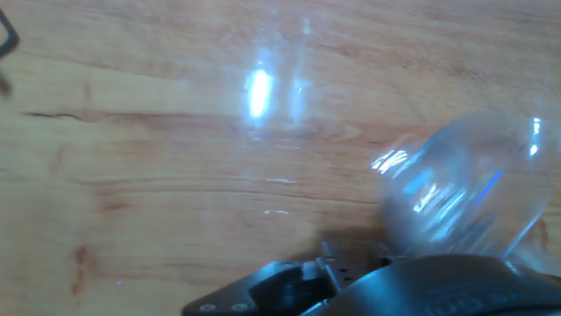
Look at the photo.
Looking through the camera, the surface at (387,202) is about 15.7 inches away.
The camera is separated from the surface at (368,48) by 15.6 inches.
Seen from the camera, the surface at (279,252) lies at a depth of 15.8 inches.
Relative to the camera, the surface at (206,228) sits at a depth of 15.8 inches.
